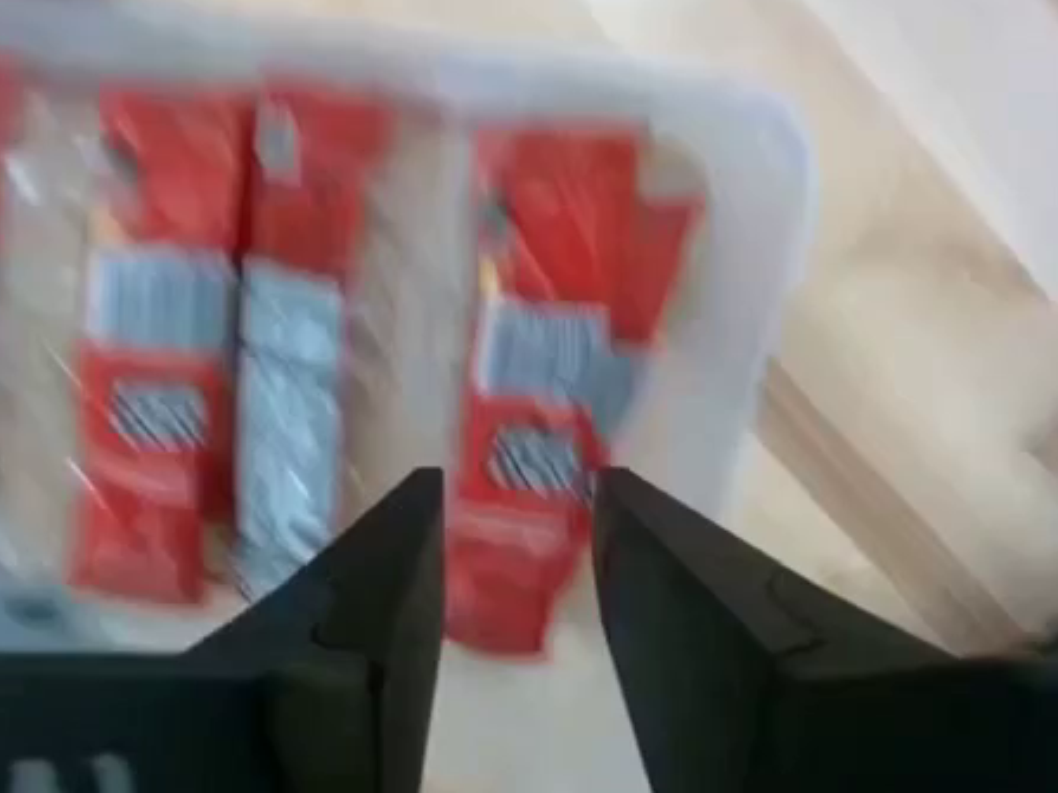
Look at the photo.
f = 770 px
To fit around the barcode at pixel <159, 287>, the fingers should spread 2.8cm.
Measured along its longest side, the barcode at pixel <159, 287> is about 4.0cm.
